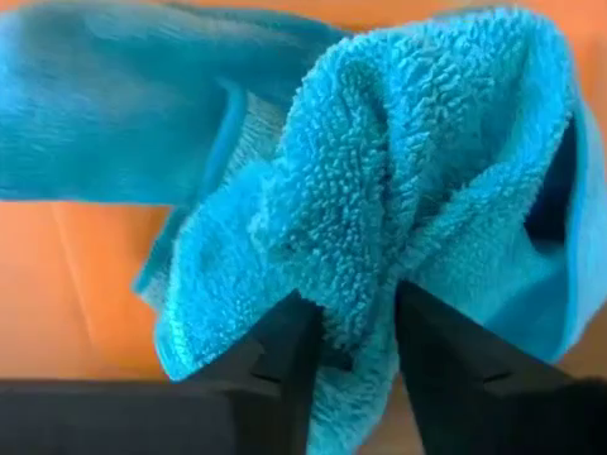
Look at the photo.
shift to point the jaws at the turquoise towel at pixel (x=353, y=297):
0.3 centimeters to the left, 0.9 centimeters up.
